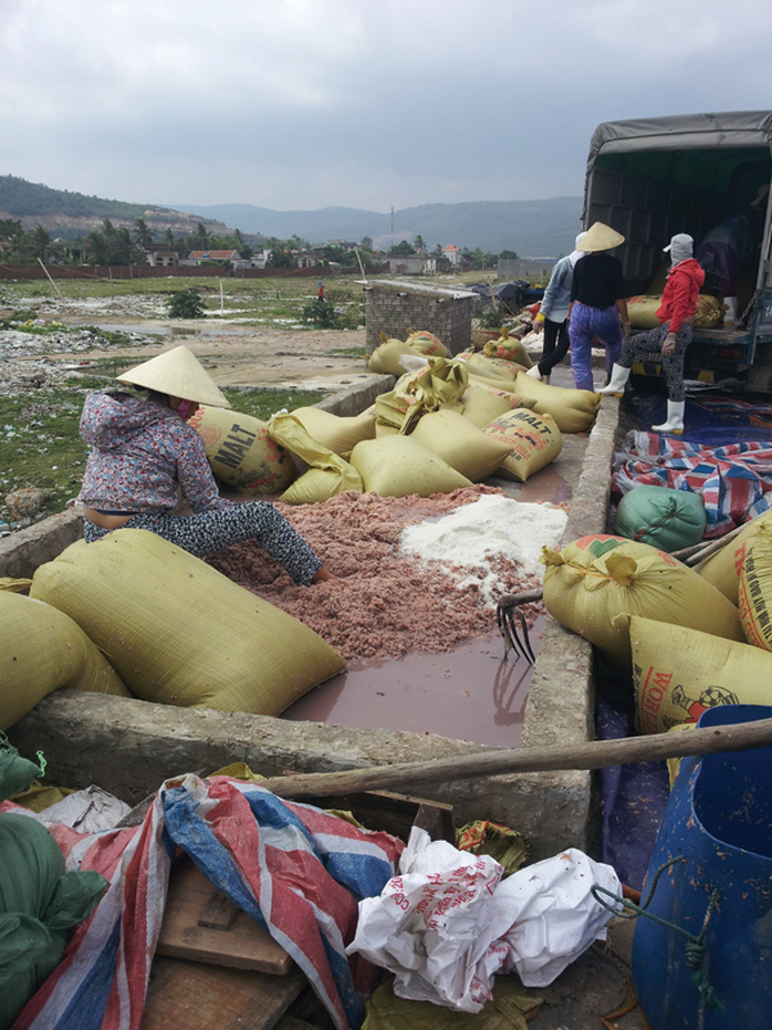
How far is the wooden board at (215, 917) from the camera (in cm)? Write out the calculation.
Edges: (159, 935), (292, 960)
Actual size ≈ 25.5 cm
Apparent size = √((292 − 159)² + (960 − 935)²) = 135 px
Focal length ≈ 700 px
Depth = focal length × actual size ÷ apparent size = 700 × 25.5 ÷ 135 = 132.2 cm
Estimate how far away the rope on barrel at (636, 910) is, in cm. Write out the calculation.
Edges: (592, 885), (723, 1008)
Actual size ≈ 31.0 cm
Apparent size = √((723 − 592)² + (1008 − 885)²) = 180 px
Depth = focal length × actual size ÷ apparent size = 700 × 31.0 ÷ 180 = 120.6 cm
